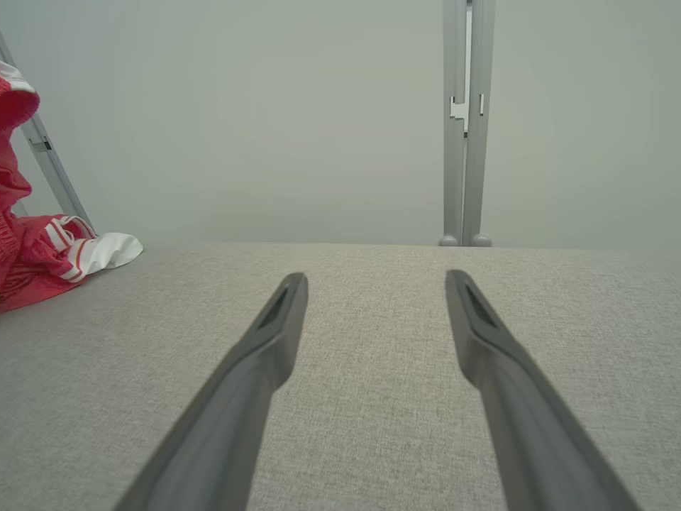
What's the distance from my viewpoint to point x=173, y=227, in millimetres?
909 millimetres

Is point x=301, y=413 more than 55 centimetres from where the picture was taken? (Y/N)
N

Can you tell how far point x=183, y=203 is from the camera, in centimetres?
86 centimetres

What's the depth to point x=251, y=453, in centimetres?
7 centimetres

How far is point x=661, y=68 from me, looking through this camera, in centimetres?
47 centimetres

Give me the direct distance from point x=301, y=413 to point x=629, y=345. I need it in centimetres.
23 centimetres

